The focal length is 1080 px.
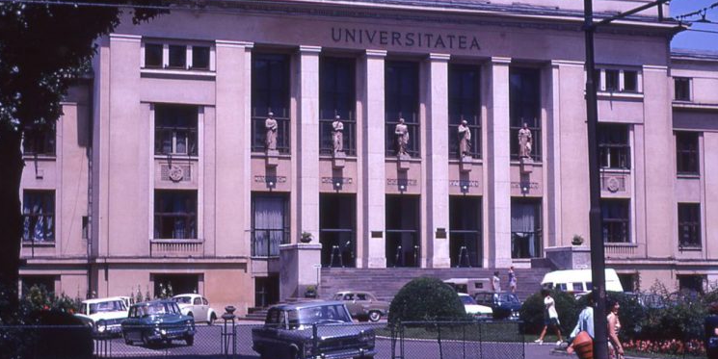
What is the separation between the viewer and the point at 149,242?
5498cm

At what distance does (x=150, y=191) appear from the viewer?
181ft

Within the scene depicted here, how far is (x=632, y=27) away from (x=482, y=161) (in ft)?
38.0

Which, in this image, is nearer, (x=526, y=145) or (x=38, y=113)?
(x=38, y=113)

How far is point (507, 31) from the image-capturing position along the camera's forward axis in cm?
5981

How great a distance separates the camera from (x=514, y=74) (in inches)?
2418

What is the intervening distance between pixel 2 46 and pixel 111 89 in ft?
103

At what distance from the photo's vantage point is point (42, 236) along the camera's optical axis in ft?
184

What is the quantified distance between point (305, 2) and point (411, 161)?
10.4m

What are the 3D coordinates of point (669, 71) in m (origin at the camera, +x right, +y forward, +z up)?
(18.09, 62.23, 6.29)

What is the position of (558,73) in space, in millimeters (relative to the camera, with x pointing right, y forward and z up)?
(11261, 60484, 5985)

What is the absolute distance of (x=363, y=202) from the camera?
58.5 metres

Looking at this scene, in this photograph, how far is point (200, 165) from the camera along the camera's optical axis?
55803mm

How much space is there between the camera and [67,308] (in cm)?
3724

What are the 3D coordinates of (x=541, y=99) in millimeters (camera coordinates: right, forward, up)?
(10415, 61317, 4574)

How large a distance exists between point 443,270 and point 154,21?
1972 centimetres

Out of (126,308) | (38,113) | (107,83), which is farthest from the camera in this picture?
(107,83)

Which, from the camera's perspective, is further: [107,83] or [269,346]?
[107,83]

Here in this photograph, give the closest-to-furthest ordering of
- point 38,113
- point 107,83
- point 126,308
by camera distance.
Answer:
point 38,113
point 126,308
point 107,83

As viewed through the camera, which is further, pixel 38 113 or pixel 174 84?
pixel 174 84

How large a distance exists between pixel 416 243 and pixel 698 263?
17.0m

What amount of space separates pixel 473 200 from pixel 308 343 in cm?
3668

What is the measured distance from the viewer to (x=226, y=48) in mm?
55733
